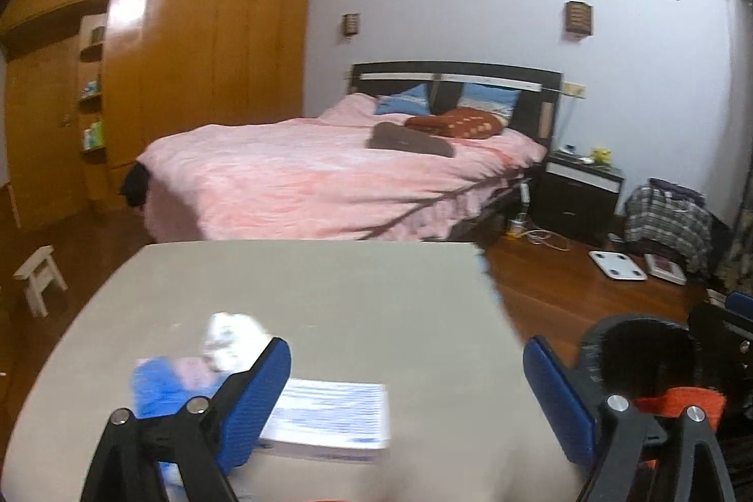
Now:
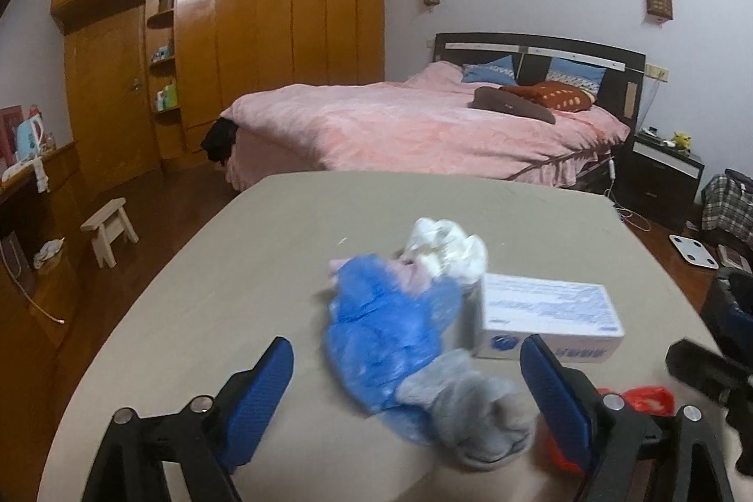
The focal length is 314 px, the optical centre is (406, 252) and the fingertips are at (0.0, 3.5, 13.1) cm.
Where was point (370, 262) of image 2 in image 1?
[158, 365]
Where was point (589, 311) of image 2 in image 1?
[347, 418]
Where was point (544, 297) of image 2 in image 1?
[302, 401]
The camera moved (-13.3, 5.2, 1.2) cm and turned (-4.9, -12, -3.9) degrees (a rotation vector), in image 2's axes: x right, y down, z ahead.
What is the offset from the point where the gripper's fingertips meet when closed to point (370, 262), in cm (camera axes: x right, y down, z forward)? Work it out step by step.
In image 1: (158, 365)
Lens distortion: too large to triangulate
Depth by eye ≈ 20.3 cm
Right of the camera = (x − centre x) × depth ÷ focal length = (370 − 406) × 20.3 ÷ 314 = -2.3 cm
Down from the camera = (y − centre y) × depth ÷ focal length = (262 − 252) × 20.3 ÷ 314 = 0.6 cm
Offset = (right, down, depth) − fingertips = (-2.3, 0.6, 20.3) − (0.0, 3.5, 13.1) = (-2.3, -2.9, 7.2) cm
Would closing now pinch that exact spot? no
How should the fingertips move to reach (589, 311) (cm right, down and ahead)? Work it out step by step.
In image 1: (347, 418)
Lens distortion: too large to triangulate
Depth by eye ≈ 18.8 cm
Right of the camera ≈ 12.7 cm
Down from the camera ≈ 4.1 cm
Offset = (right, down, depth) − fingertips = (12.7, 4.1, 18.8) − (0.0, 3.5, 13.1) = (12.7, 0.6, 5.7) cm
Would closing now pinch that exact spot? no
